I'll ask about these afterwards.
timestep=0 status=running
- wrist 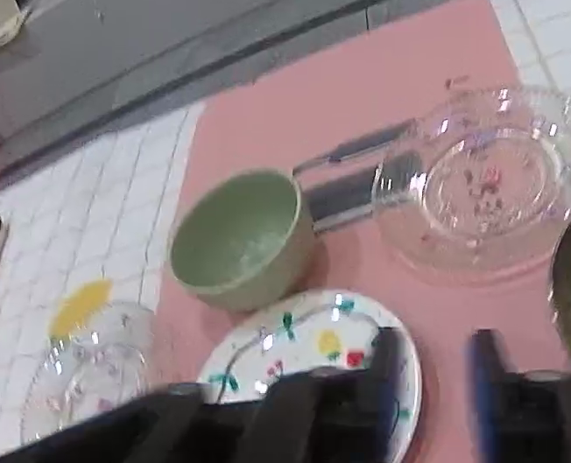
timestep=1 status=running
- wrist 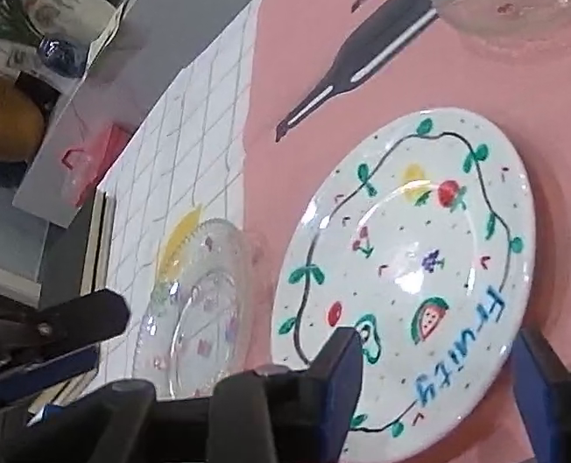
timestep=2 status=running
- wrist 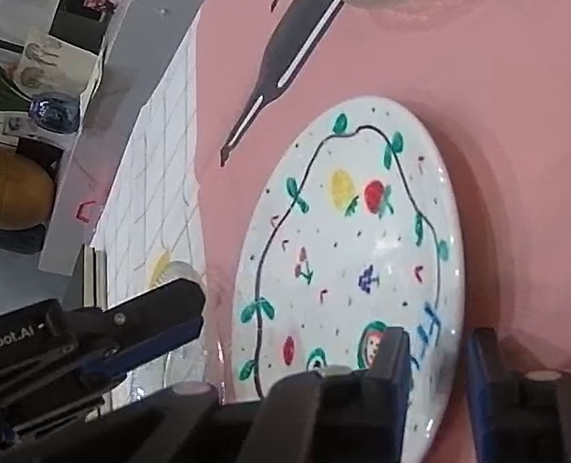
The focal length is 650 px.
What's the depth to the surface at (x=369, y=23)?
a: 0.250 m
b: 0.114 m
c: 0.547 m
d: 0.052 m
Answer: a: 0.250 m
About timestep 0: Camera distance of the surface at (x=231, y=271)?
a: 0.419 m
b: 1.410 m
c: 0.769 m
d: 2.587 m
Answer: a: 0.419 m
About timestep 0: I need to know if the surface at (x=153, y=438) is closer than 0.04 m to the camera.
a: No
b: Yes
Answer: a: No
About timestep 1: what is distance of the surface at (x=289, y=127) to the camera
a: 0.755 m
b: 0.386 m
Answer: b: 0.386 m
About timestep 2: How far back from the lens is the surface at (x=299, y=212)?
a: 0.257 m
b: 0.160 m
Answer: a: 0.257 m
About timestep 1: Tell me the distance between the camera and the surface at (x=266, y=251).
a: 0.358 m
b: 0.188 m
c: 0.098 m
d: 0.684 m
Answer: a: 0.358 m
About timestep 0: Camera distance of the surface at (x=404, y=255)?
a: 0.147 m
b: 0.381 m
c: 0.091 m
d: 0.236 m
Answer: b: 0.381 m
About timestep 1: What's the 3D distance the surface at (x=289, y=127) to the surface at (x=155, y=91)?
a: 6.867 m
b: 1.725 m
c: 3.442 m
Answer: b: 1.725 m
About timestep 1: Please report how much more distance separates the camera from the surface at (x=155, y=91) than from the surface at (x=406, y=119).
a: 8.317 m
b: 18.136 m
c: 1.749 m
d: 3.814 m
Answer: c: 1.749 m
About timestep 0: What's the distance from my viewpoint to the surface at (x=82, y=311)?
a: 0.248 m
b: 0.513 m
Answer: b: 0.513 m
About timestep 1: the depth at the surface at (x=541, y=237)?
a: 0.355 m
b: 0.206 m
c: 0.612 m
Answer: b: 0.206 m
